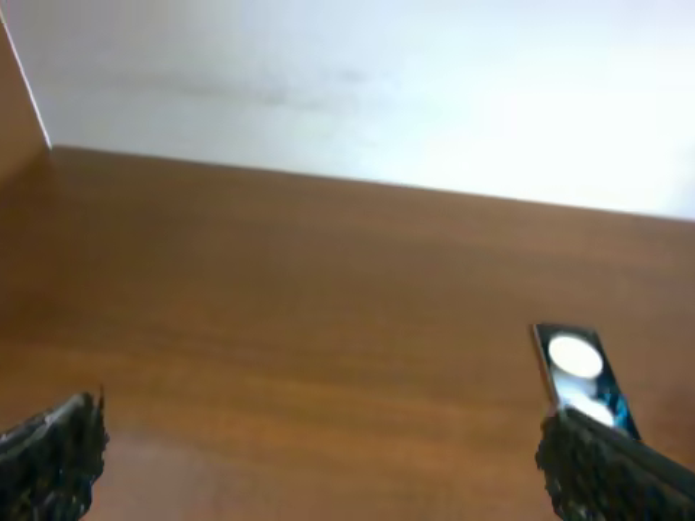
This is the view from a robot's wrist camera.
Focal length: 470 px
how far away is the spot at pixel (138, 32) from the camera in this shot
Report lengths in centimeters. Approx. 67.7 centimeters
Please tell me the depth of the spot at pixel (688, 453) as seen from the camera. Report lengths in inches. Approx. 17.6 inches
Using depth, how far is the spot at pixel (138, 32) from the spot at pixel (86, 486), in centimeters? Approx. 74.6 centimeters
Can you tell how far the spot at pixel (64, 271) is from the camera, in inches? Approx. 21.8 inches
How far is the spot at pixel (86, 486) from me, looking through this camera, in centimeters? Approx. 8.7 centimeters
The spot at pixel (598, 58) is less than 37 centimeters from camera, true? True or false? False
